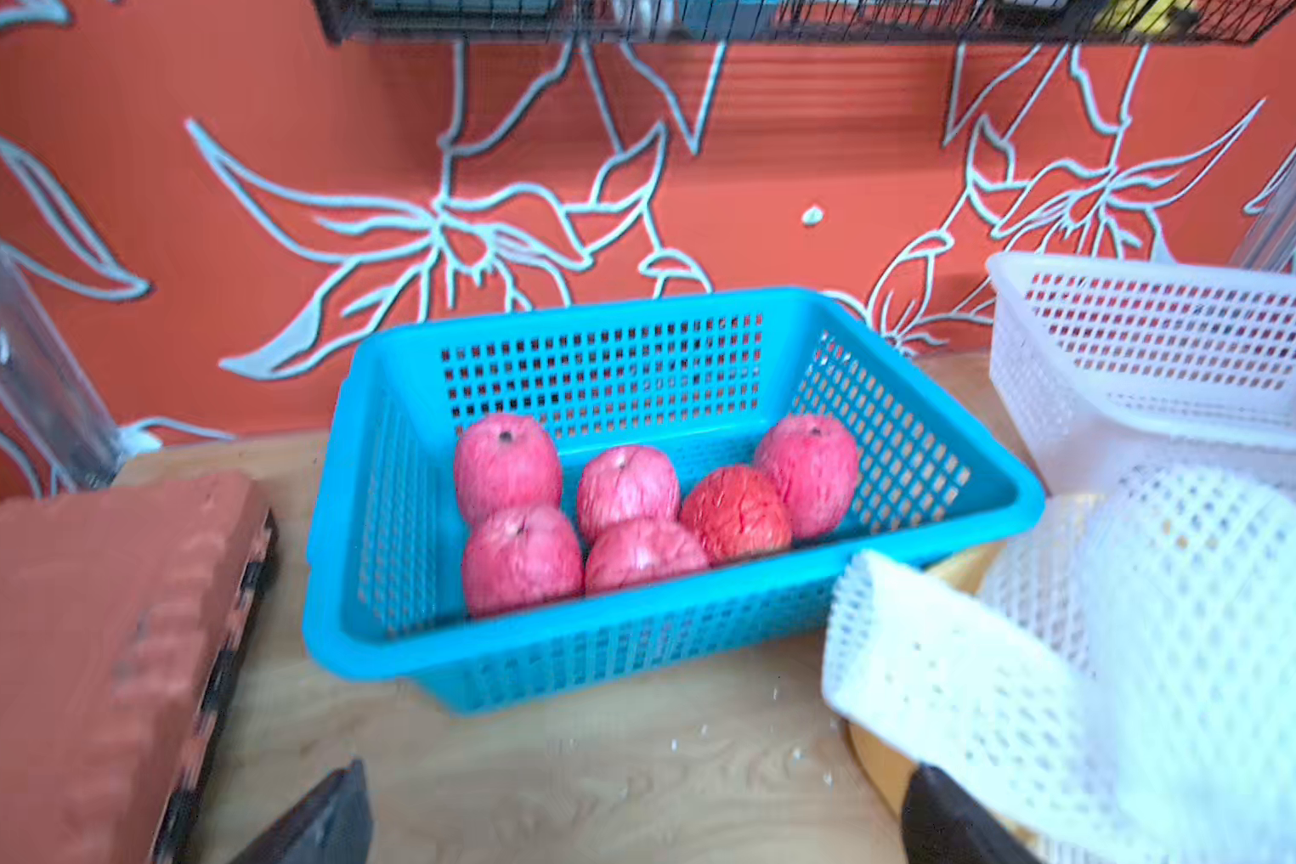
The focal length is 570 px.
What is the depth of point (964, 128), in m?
0.50
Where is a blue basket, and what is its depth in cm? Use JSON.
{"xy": [680, 375], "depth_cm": 45.8}
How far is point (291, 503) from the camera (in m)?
0.41
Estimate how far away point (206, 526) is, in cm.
31.5
